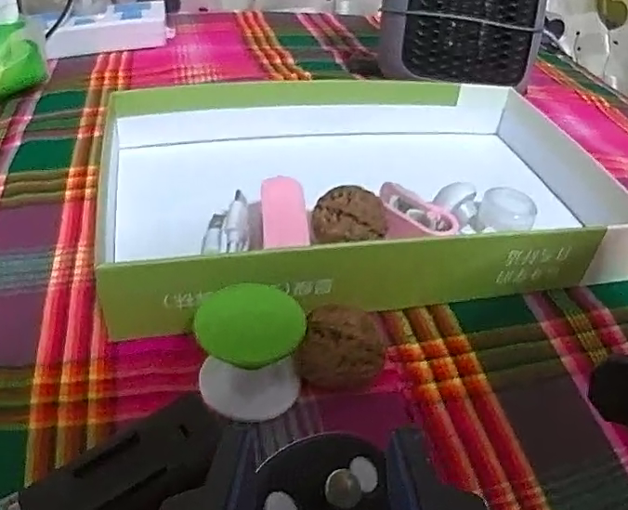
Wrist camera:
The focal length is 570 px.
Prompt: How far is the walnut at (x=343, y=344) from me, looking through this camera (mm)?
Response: Approx. 176 mm

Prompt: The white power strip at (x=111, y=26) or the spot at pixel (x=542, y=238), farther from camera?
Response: The white power strip at (x=111, y=26)

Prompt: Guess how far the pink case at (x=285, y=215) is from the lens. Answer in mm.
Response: Approx. 222 mm

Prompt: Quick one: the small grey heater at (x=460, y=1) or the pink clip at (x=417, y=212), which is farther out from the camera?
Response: The small grey heater

